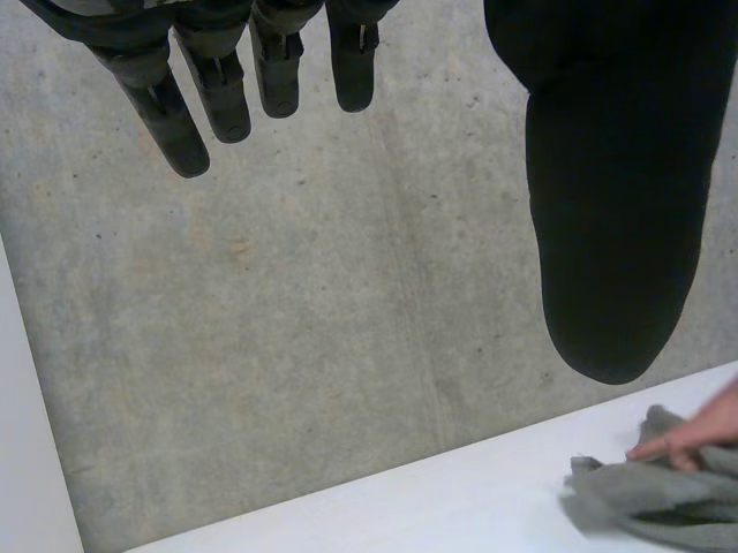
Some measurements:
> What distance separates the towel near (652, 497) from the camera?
0.438 m
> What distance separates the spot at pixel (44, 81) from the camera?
0.648 m
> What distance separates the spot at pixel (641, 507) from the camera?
0.448 m
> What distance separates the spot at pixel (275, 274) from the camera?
0.710 m
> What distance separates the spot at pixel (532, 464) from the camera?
0.658 m
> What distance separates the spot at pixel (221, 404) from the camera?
0.700 m
